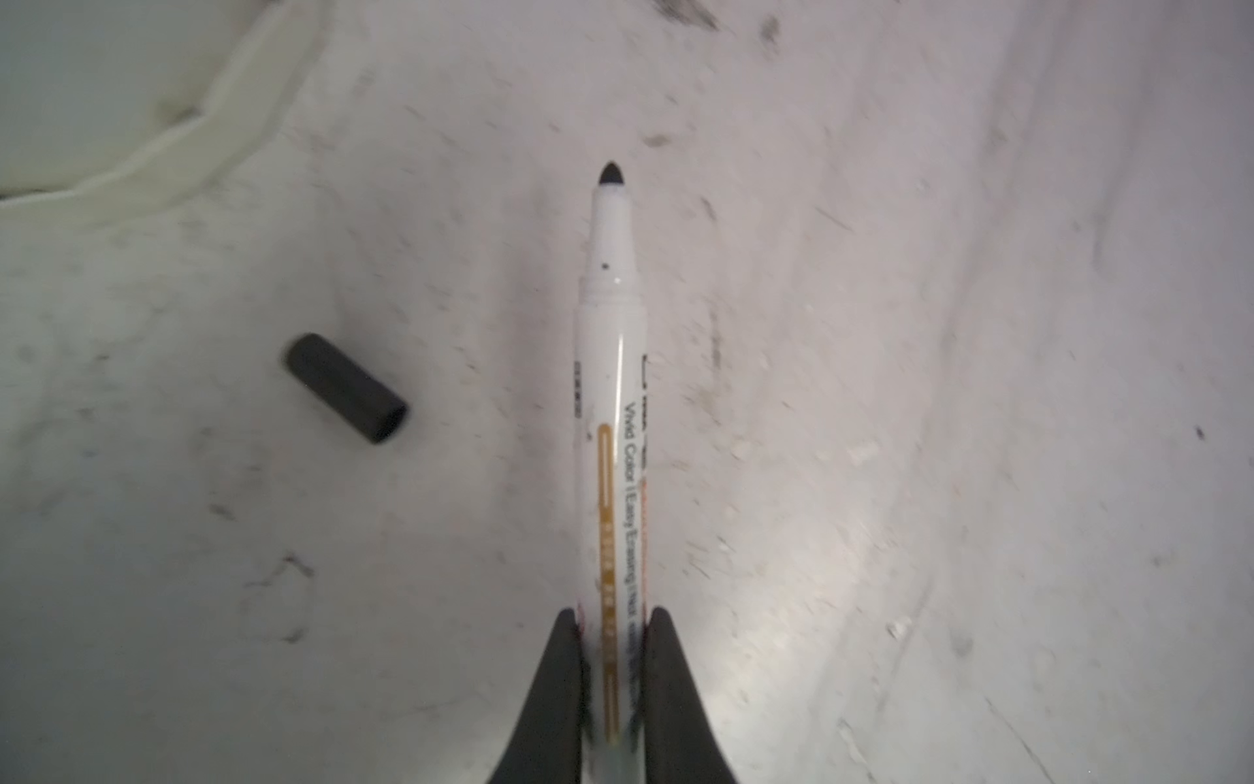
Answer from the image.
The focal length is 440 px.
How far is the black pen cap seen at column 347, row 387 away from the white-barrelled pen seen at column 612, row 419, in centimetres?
8.7 centimeters

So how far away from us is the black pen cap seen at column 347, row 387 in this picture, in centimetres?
12.2 centimeters

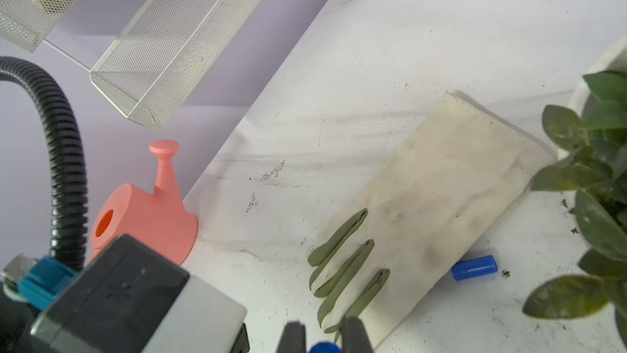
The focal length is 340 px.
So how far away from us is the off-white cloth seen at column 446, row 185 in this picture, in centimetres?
32.6 centimeters

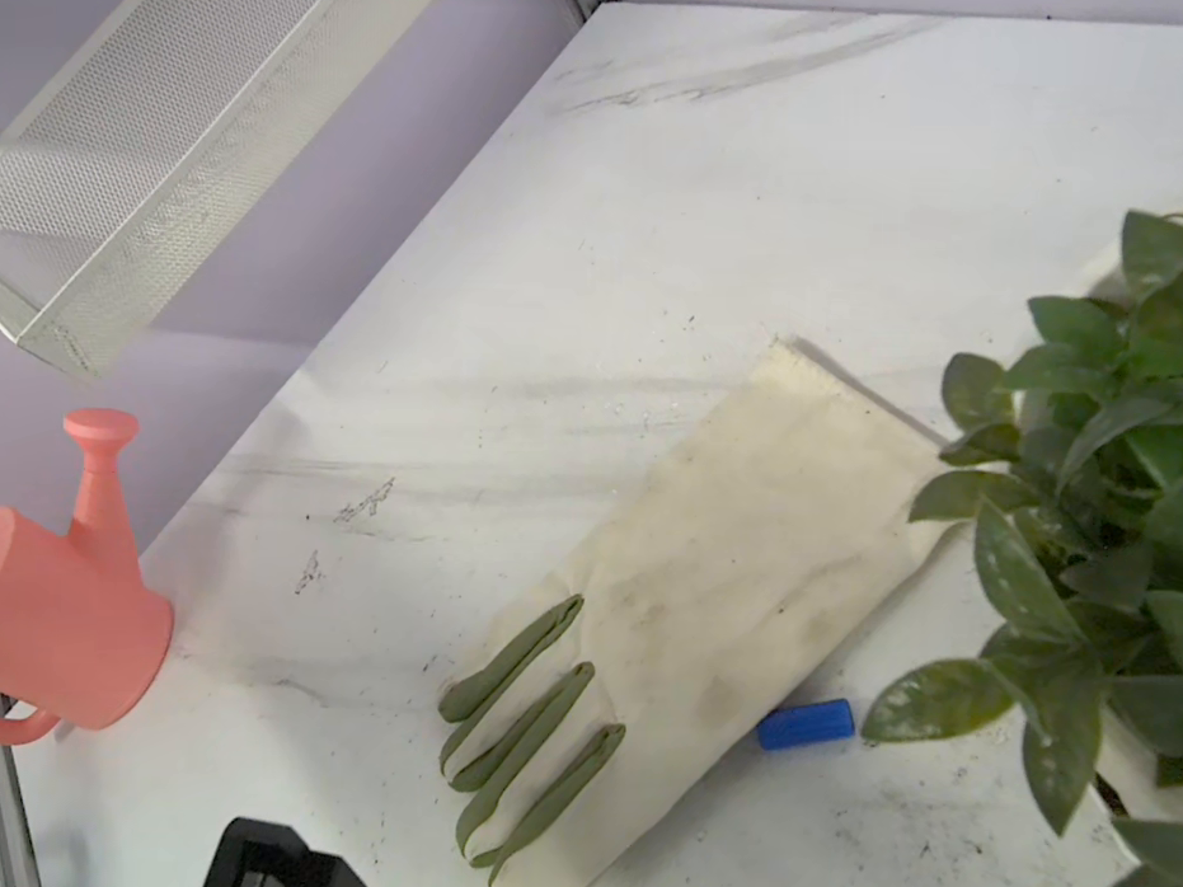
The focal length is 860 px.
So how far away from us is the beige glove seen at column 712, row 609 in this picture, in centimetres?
35.6 centimeters

